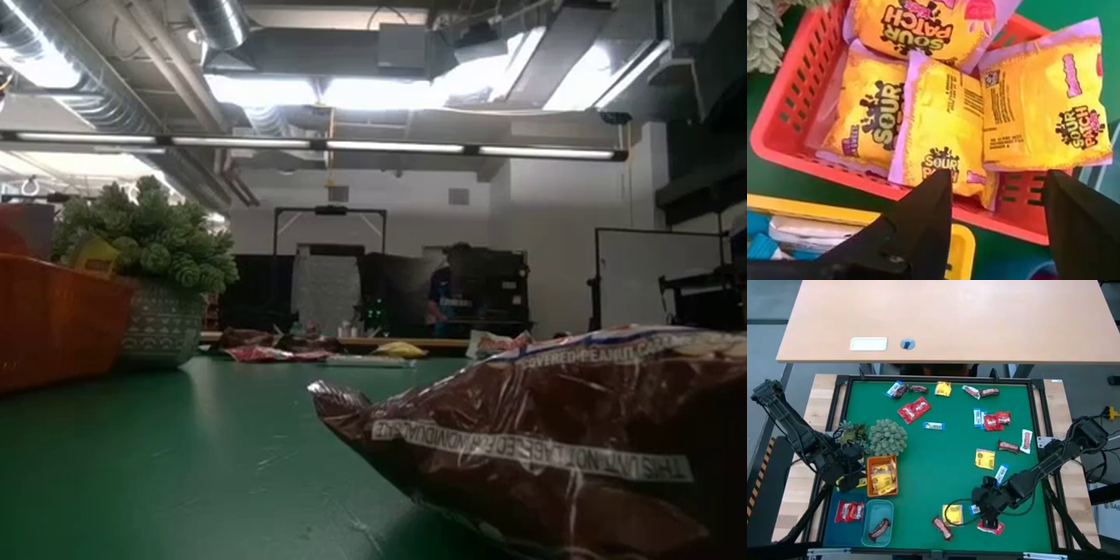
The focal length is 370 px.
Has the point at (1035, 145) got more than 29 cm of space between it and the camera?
No.
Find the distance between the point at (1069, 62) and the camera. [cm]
Roughly 18.9 cm.
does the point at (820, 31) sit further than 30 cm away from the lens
No.
